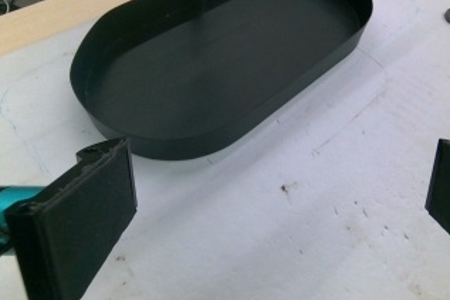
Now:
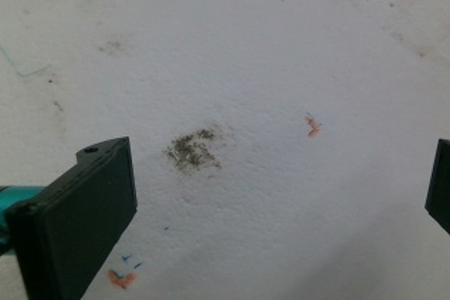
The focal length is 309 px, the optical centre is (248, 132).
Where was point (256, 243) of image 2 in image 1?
out of view
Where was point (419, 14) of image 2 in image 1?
[435, 245]
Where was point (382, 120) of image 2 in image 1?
out of view
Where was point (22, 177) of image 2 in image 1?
out of view
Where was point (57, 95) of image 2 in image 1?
out of view
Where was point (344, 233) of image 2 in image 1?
out of view
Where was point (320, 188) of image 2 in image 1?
out of view
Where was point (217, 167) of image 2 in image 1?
out of view
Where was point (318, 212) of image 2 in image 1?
out of view
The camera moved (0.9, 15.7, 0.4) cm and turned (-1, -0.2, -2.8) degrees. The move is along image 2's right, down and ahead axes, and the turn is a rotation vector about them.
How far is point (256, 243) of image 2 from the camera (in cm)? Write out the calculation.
Match in image 1: out of view, so can't triangulate
Depth by eye ~ 11.4 cm
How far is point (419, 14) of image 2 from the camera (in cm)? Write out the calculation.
Match in image 1: (435, 245)
Lens distortion: small
With the camera's turn undone = (435, 245) rotated by (1, 0.2, 2.8) degrees = (430, 248)
Shift in y = 248 - 14 = 234 px
Pixels from centre = 248 - 132 = 116 px
Depth = (focal length * move down - pixels from centre * move ahead) / shift = (309 * 15.7 - 116 * 0.4) / 234 = (4851.3 - 46.4) / 234 = 4804.9 / 234 = 20.5 cm
